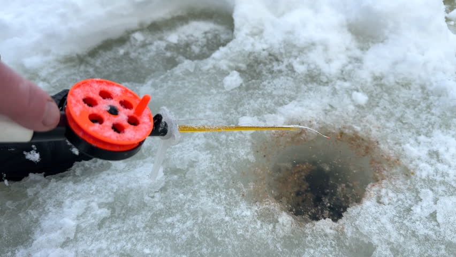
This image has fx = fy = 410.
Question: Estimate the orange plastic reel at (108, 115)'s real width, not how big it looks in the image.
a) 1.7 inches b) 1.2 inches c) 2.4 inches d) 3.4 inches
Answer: c

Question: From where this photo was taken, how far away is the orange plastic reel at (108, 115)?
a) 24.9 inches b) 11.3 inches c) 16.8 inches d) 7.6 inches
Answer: b

